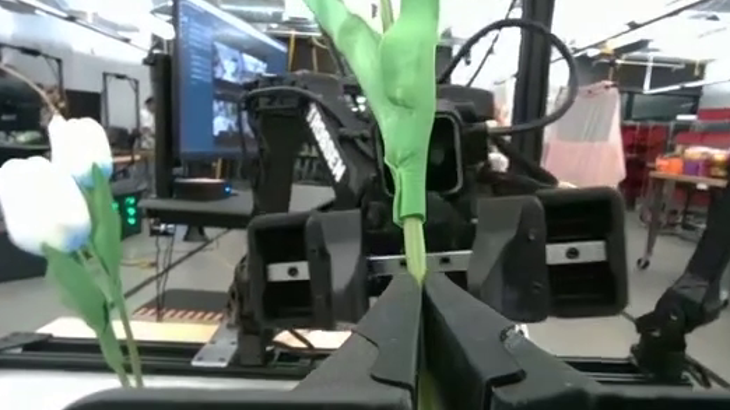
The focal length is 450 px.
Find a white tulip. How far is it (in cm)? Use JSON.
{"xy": [39, 196], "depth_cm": 21.6}
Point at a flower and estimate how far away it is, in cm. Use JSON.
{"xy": [77, 136], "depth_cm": 29.5}
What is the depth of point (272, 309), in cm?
24.0
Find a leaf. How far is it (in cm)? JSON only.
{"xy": [84, 297], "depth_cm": 25.4}
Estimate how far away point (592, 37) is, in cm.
499.9
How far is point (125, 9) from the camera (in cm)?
485.3
